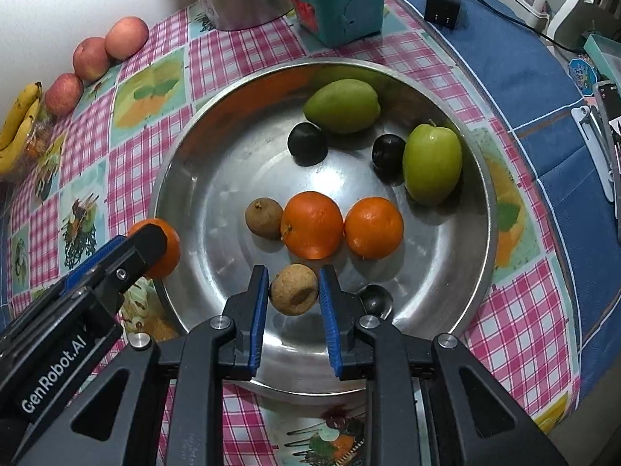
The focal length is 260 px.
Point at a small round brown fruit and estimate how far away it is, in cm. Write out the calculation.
Location: (294, 289)
Opposite edges: (294, 263), (294, 316)
Span in pixels = 316 - 263 = 53 px
Real span ≈ 2.6 cm
Depth = focal length · real span / span in pixels = 260 · 2.6 / 53 = 12.8 cm
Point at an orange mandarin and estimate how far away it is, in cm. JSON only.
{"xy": [311, 224], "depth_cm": 14.7}
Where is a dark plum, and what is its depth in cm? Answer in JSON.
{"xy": [307, 143], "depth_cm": 18.6}
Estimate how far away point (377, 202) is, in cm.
15.0
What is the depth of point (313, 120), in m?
0.186
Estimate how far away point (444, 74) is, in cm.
19.4
